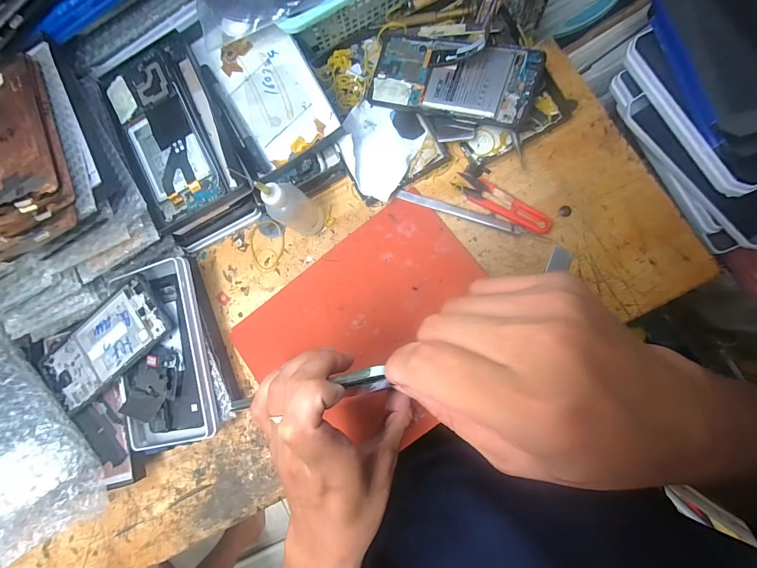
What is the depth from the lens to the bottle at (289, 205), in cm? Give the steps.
Opposite edges: (255, 182), (318, 233)
Physical size across the line of sight ≈ 7.6 cm
Size in the image = √((318 − 255)² + (233 − 182)²) = 81 px
Focal length ≈ 340 px
Distance = focal length × physical size / size in the image = 340 × 7.6 / 81 = 31.9 cm
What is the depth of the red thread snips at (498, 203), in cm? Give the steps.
Opposite edges: (458, 174), (552, 222)
Physical size across the line of sight ≈ 10.4 cm
Size in the image = √((552 − 458)² + (222 − 174)²) = 106 px
Distance = focal length × physical size / size in the image = 340 × 10.4 / 106 = 33.4 cm
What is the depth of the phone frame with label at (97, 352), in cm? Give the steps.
Opposite edges: (53, 392), (157, 299)
Physical size across the line of sight ≈ 14.7 cm
Size in the image = √((157 − 53)² + (392 − 299)²) = 140 px
Distance = focal length × physical size / size in the image = 340 × 14.7 / 140 = 35.7 cm
